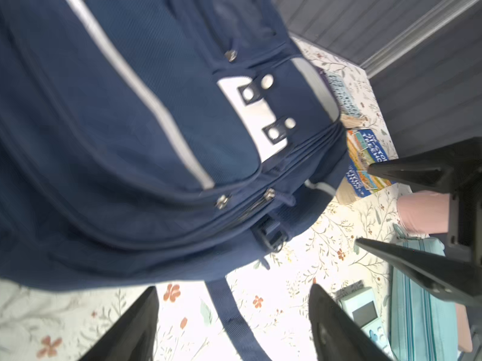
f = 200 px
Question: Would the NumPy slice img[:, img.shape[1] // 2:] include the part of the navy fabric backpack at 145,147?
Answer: no

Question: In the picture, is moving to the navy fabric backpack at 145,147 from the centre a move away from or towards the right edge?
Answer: away from

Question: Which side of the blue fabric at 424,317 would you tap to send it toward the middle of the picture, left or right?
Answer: right

